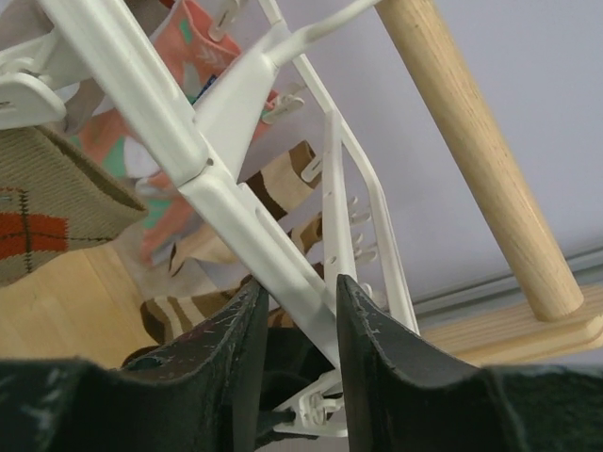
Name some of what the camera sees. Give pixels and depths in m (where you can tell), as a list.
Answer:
- wooden stand (479,160): 0.219 m
- hanger (149,104)
- small clip (318,414)

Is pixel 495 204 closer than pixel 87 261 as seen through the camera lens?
Yes

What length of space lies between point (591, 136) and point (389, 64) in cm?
24.1

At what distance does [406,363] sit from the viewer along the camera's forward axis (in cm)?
7.4

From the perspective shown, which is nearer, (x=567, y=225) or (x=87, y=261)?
(x=567, y=225)

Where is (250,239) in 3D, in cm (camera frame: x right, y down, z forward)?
(-1.6, 0.4, 12.9)

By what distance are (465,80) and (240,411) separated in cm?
20.3

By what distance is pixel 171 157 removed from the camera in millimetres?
115

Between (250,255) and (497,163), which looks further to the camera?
(497,163)

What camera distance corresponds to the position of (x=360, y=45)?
49.1 cm

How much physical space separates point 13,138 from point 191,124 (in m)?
0.07

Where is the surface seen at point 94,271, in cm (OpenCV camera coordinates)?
(-30.1, 6.7, 59.9)

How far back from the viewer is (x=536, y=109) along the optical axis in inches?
17.78

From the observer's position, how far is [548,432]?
2.9 cm

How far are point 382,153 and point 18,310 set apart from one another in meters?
0.50

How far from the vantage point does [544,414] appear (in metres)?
0.03

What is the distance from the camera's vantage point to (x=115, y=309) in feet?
1.97

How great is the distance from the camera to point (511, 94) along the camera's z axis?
45.6cm
